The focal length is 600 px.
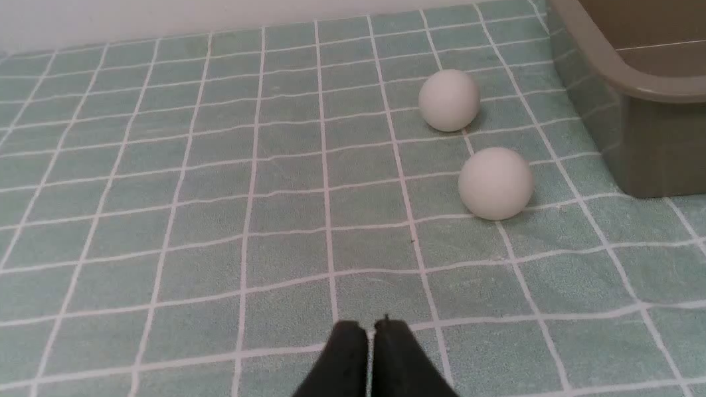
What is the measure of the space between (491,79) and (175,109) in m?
0.24

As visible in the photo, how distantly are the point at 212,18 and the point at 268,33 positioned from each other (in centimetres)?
5.5

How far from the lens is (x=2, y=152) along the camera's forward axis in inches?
16.79

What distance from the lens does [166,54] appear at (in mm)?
522

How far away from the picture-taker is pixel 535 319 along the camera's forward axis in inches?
11.17

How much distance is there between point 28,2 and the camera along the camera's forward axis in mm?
527

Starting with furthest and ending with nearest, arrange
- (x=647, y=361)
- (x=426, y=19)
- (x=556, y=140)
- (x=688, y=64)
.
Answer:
(x=426, y=19), (x=688, y=64), (x=556, y=140), (x=647, y=361)

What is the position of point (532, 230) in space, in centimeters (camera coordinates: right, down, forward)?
(9.9, 1.8, 32.9)

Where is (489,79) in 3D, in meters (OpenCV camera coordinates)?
(0.103, -0.090, 0.455)

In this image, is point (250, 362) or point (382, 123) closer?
point (250, 362)

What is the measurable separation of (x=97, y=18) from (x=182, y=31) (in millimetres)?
73

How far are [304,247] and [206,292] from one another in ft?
0.19

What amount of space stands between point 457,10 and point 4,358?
17.45 inches

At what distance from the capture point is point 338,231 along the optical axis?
341 mm

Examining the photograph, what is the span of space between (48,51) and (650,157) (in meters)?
0.50

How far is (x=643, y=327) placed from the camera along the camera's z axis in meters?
0.28

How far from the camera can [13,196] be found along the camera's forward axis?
387 mm

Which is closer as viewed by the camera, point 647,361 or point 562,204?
point 647,361

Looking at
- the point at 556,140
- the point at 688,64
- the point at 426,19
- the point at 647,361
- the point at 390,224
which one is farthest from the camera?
the point at 426,19

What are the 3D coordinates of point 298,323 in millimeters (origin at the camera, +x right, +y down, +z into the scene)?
(-27, 61, 292)

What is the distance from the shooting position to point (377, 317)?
0.959 ft

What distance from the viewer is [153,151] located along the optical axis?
41.5cm

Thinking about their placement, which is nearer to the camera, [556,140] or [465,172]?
[465,172]
